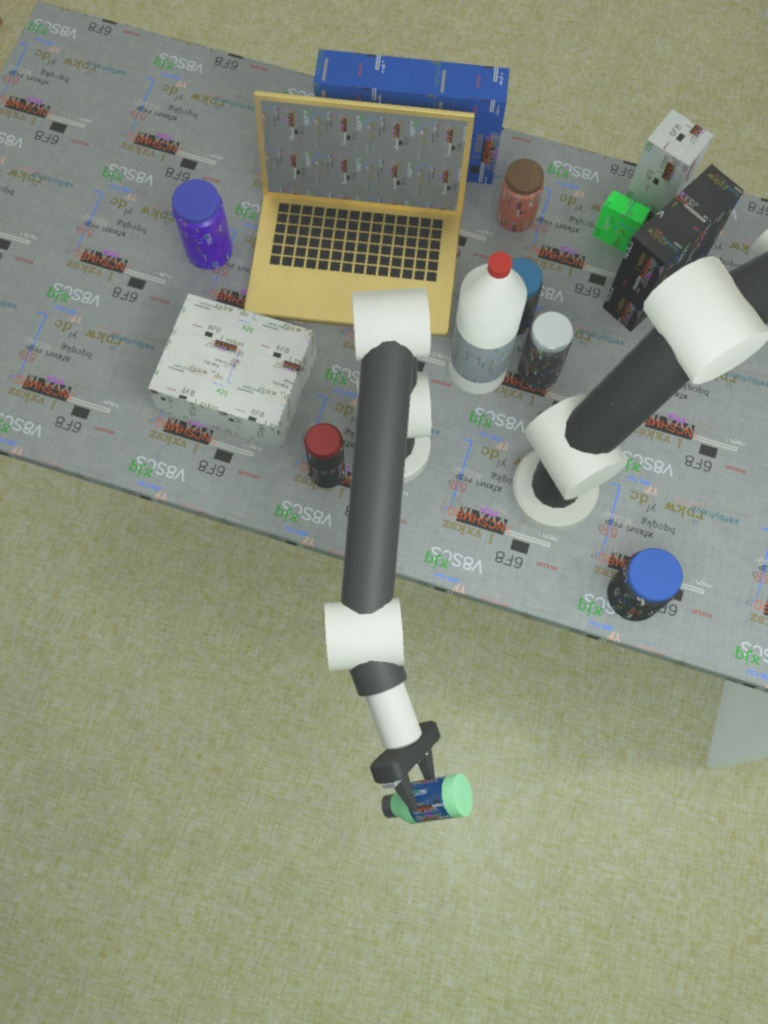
- Next: the jar at pixel column 520, row 195 or the spot at pixel column 57, row 850, which is closer to the camera? Reply in plain English.
- The jar at pixel column 520, row 195, by the look of it.
- Less than 1.2 meters from the camera: is that where the laptop at pixel column 356, row 205 is? True or false?
- false
- I'd like the distance from the camera to the spot at pixel column 225, row 369. Answer in a sentence.
- That's 1.54 meters.
- Where along the depth axis is the box at pixel column 620, row 220, counting from the camera? Tell me briefly.
- Estimated at 1.63 meters.
- At what distance from the camera does the spot at pixel column 710, row 124 appear? Tell me briefly.
- Somewhere near 2.69 meters.
